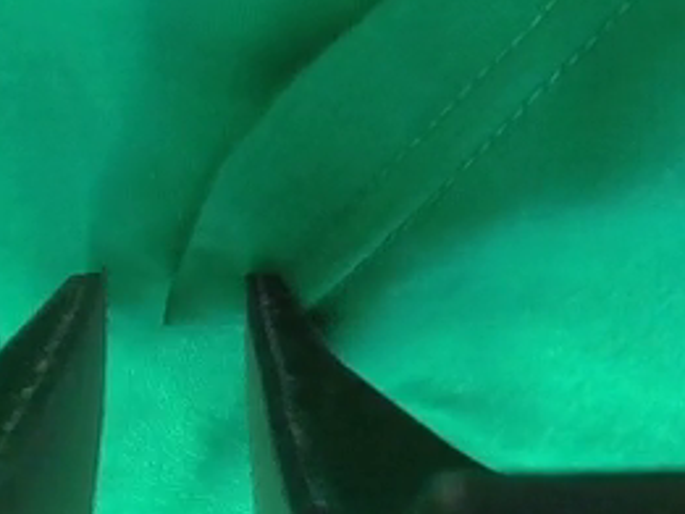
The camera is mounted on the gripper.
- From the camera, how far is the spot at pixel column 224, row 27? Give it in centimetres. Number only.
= 12.7
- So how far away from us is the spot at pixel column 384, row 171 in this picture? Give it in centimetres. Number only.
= 13.7
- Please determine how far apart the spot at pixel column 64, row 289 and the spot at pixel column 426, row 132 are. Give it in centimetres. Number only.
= 5.2
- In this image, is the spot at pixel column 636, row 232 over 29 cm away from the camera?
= No
